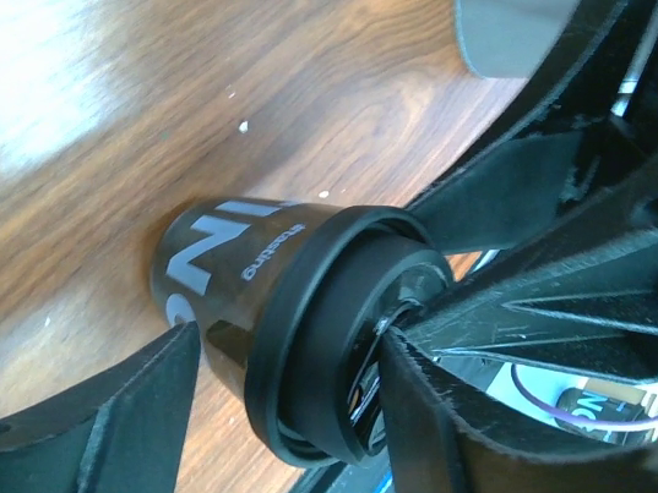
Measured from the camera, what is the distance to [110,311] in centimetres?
18.9

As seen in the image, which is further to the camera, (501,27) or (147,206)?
(501,27)

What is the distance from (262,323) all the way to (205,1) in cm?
13.5

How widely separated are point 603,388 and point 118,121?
0.768 metres

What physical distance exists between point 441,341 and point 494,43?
229mm

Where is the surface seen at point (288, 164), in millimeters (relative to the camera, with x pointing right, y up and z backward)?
(-20, 41, -237)

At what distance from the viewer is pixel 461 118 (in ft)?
1.120

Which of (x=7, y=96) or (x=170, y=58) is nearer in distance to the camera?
(x=7, y=96)

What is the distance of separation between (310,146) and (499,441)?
200mm

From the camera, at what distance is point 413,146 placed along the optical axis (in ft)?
1.015

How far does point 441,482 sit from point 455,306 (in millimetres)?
76

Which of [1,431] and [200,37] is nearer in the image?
[1,431]

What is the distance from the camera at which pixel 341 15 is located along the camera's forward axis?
0.237 m

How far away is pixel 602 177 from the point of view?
167mm

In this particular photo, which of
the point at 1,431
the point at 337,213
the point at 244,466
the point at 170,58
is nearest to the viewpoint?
the point at 1,431

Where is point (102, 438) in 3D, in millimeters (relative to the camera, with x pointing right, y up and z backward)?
(-36, -31, -74)

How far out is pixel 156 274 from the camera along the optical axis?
0.595 ft

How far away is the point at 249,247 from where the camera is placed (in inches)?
5.74

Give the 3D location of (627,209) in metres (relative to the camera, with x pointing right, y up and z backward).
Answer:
(0.071, 0.009, -0.116)

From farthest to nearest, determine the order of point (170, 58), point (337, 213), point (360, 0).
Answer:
1. point (360, 0)
2. point (170, 58)
3. point (337, 213)

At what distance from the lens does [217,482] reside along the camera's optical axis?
25.9 centimetres

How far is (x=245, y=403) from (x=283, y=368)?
0.016 metres

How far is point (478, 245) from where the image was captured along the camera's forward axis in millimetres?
188
